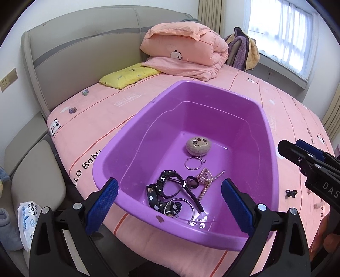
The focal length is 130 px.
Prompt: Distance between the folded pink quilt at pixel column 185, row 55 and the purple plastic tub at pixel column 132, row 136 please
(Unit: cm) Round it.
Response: 86 cm

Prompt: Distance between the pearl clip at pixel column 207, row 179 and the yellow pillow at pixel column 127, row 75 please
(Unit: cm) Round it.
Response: 79 cm

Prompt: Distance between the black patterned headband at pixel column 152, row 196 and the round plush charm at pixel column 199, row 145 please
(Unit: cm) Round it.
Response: 20 cm

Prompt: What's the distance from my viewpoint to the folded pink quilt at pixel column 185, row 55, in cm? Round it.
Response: 79 cm

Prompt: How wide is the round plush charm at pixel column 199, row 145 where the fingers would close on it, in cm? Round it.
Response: 8 cm

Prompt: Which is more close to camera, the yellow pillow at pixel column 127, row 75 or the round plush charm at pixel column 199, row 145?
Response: the round plush charm

